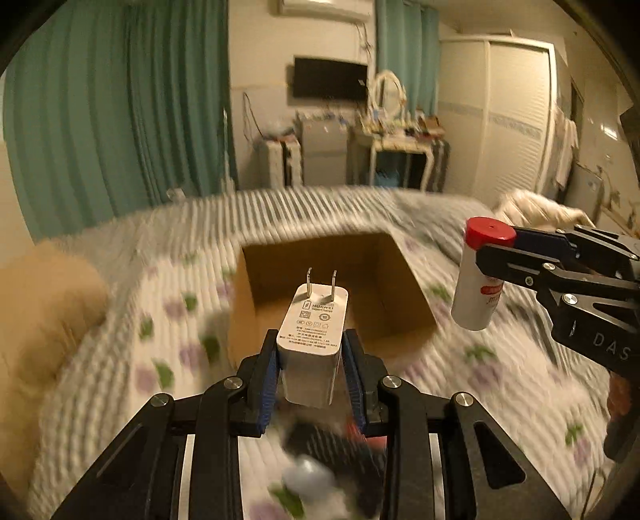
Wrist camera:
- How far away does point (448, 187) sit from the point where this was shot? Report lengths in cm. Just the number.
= 230.3
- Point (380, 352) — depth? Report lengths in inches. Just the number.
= 8.8
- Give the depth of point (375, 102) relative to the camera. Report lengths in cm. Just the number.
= 191.6
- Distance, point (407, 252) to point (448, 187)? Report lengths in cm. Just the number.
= 246.8
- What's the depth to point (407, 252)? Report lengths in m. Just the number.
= 0.449
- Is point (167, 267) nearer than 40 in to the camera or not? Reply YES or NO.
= YES
